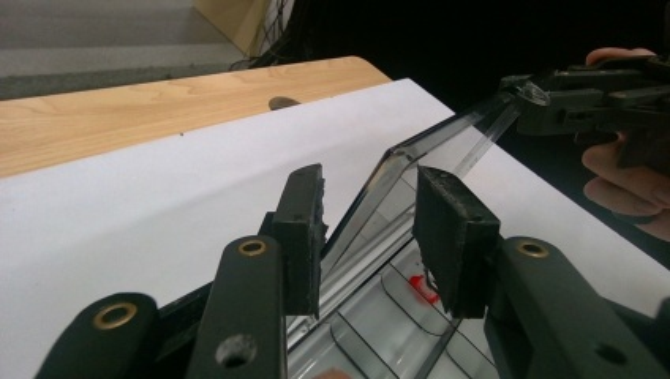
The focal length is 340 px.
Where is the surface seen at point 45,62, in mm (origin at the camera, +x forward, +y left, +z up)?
(1231, 1045, 459)

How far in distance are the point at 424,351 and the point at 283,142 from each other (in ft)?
0.700

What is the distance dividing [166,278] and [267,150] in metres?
0.147

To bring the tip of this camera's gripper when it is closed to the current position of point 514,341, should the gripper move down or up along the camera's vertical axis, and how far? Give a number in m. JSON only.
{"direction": "down", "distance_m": 0.024}

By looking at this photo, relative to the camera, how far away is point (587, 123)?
0.196 m

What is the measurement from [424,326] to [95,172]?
0.828 ft

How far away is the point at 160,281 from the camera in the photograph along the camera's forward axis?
0.656ft

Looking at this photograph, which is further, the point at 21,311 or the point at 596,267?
the point at 596,267

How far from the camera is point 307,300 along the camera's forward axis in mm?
78

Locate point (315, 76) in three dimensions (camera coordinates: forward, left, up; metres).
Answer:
(0.488, 0.026, 0.160)

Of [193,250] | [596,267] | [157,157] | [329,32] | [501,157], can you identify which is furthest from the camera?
[329,32]

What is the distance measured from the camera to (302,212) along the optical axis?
0.080m

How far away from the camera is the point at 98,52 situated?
1.377 m

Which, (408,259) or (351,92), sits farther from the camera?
(351,92)

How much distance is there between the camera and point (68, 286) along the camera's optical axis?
0.180 meters

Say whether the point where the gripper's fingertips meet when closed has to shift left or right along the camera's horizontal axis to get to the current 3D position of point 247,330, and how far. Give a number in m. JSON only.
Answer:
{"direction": "left", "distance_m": 0.023}

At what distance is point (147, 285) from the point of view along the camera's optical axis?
196mm

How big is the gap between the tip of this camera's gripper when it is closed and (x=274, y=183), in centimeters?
18.5

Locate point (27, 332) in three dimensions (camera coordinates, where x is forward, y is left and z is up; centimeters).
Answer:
(16.2, 14.5, -6.8)

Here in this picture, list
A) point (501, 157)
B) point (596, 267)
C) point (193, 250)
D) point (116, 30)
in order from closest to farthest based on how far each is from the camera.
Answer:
point (193, 250) < point (596, 267) < point (501, 157) < point (116, 30)

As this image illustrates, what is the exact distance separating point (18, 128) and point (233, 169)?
161 mm

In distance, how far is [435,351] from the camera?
9.12 inches

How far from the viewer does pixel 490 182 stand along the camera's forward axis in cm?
42.4

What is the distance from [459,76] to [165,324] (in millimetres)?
1023

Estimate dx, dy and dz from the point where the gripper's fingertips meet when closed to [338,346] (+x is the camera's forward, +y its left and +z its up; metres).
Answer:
(0.098, 0.007, -0.091)

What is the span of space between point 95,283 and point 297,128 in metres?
0.223

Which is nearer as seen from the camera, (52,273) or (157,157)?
(52,273)
